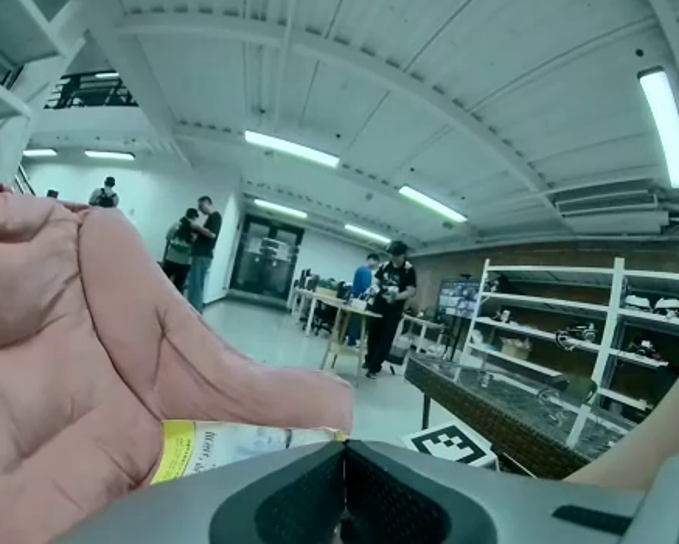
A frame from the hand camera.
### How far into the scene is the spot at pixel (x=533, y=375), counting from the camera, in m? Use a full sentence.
Seen from the camera, the spot at pixel (x=533, y=375) lies at a depth of 2.527 m.

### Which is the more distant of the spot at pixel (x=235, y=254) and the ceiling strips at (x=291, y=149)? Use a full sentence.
In terms of distance to the camera, between the spot at pixel (x=235, y=254) and the ceiling strips at (x=291, y=149) the larger belongs to the spot at pixel (x=235, y=254).

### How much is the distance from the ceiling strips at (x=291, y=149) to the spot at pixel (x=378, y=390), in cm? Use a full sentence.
The ceiling strips at (x=291, y=149) and the spot at pixel (x=378, y=390) sit about 303.9 cm from each other.

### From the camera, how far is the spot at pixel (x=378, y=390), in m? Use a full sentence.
Seen from the camera, the spot at pixel (x=378, y=390) lies at a depth of 2.091 m.

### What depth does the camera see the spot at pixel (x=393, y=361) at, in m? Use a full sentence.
The spot at pixel (x=393, y=361) is at a depth of 3.396 m.

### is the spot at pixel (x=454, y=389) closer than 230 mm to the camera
No

